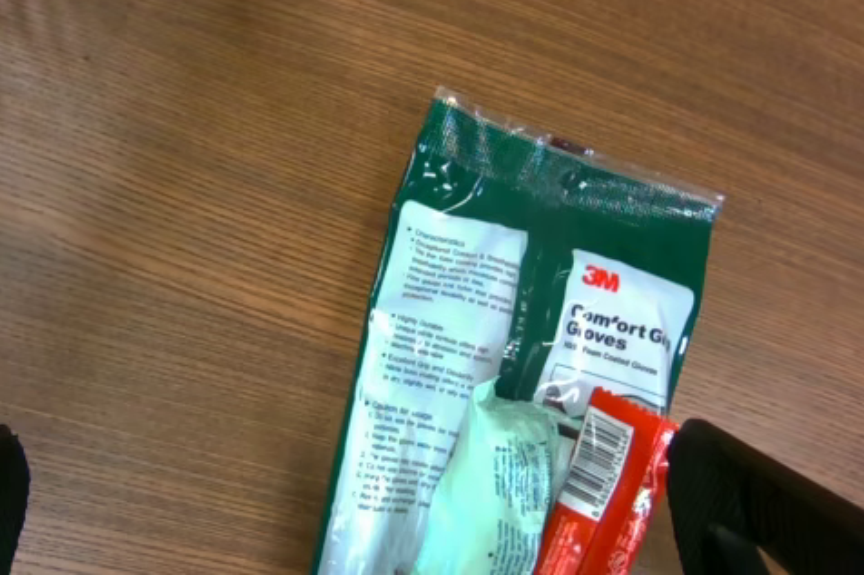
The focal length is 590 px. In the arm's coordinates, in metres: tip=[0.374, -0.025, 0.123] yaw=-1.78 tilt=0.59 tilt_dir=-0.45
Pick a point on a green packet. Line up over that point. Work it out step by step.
Green packet: at (538, 287)
Where the gripper would land: (304, 376)
Offset right in the image ~ 0.090 m
Offset up in the image ~ 0.035 m
Image right, in the arm's axes = (cos(yaw), sin(yaw)) = (cos(-1.78), sin(-1.78)) = (-0.208, -0.978)
Image up, in the arm's axes = (-sin(yaw), cos(yaw)) = (0.978, -0.208)
Move = offset right * image right + offset up * image up = 0.090 * (-0.208, -0.978) + 0.035 * (0.978, -0.208) = (0.016, -0.095) m
Target = tip + move = (0.374, -0.025) + (0.016, -0.095) = (0.390, -0.120) m
Length of the move = sqrt(0.016**2 + (-0.095)**2) = 0.096 m
Lined up before moving (within 0.02 m)? 0.096 >= 0.02, so no
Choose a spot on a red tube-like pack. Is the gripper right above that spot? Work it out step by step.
Red tube-like pack: at (616, 485)
Where the gripper would land: (304, 376)
Offset right in the image ~ 0.096 m
Offset up in the image ~ -0.030 m
Image right, in the arm's axes = (cos(yaw), sin(yaw)) = (cos(-1.78), sin(-1.78)) = (-0.208, -0.978)
Image up, in the arm's axes = (-sin(yaw), cos(yaw)) = (0.978, -0.208)
Move = offset right * image right + offset up * image up = 0.096 * (-0.208, -0.978) + (-0.030) * (0.978, -0.208) = (-0.049, -0.088) m
Target = tip + move = (0.374, -0.025) + (-0.049, -0.088) = (0.325, -0.113) m
Length of the move = sqrt((-0.049)**2 + (-0.088)**2) = 0.101 m
Lined up (within 0.02 m)? 0.101 >= 0.02, so no
